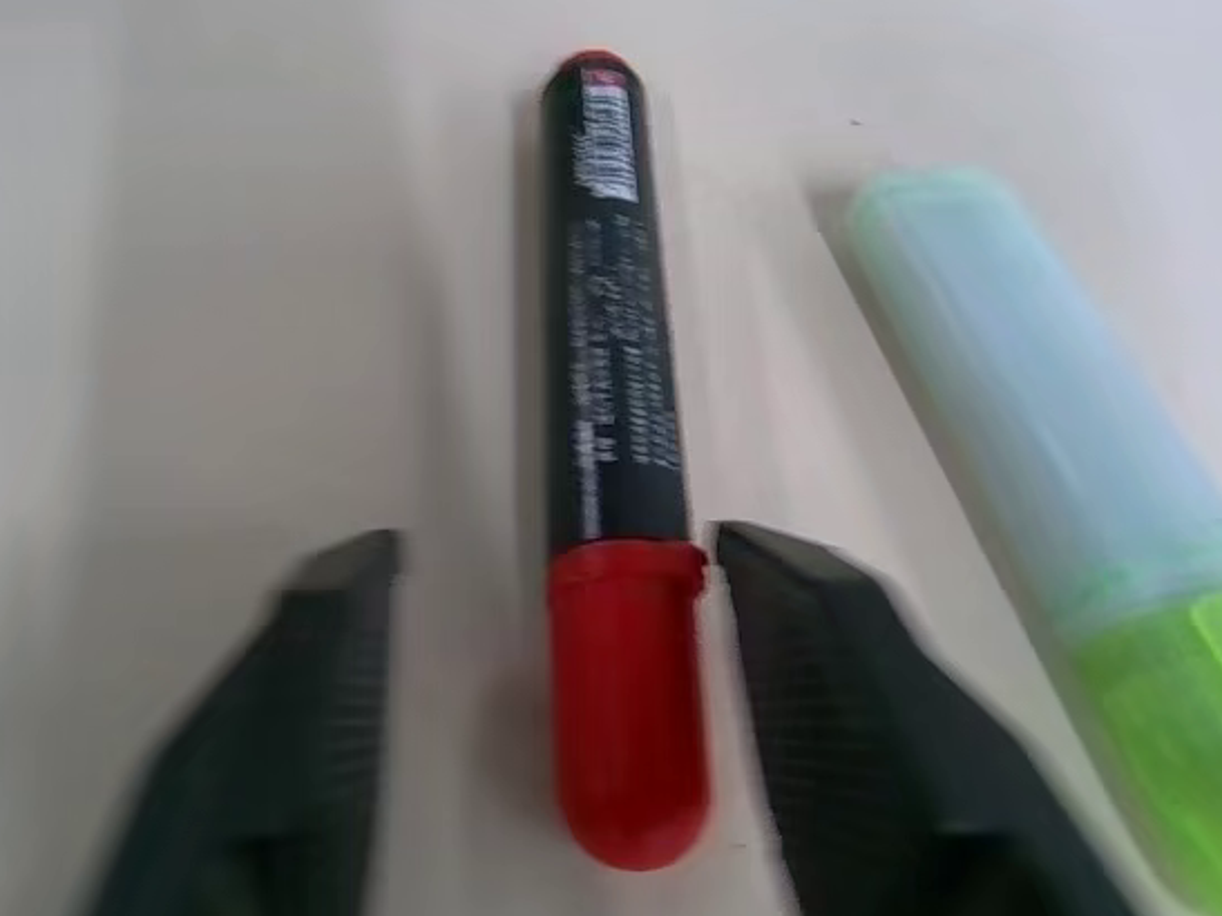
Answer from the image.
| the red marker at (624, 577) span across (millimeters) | 16 |
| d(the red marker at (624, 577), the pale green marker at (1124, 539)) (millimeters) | 63 |
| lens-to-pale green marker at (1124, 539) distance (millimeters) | 107 |
